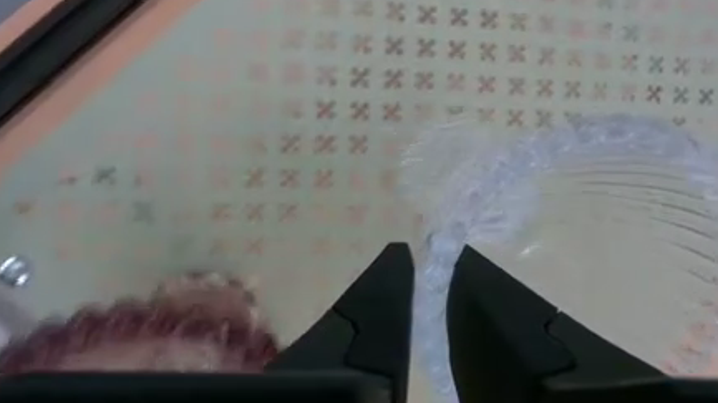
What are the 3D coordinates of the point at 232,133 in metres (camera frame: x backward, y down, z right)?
(-0.172, -0.022, -0.040)

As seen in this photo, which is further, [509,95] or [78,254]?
[509,95]

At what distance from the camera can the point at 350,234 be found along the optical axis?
184 millimetres

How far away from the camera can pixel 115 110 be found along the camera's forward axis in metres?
0.164

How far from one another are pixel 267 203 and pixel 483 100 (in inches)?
3.27

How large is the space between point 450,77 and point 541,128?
0.126 feet

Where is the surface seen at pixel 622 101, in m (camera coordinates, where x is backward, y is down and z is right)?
(-0.195, -0.037, 0.099)

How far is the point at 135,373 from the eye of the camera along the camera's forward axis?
0.037 m

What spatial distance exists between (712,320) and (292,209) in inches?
4.99

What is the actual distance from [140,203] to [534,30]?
146 mm

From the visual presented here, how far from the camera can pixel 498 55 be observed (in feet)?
0.613

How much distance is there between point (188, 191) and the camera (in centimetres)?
17.2

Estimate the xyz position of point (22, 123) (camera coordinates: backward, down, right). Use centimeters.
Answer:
(-28.1, -4.1, -17.6)

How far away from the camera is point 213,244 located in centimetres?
17.6

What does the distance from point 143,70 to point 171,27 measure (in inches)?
0.62

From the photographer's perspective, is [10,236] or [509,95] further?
[509,95]

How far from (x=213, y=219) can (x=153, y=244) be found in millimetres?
20

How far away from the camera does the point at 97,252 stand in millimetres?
169

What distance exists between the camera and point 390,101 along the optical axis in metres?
0.182

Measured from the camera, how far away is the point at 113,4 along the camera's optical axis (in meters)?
0.277

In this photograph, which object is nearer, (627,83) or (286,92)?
(286,92)
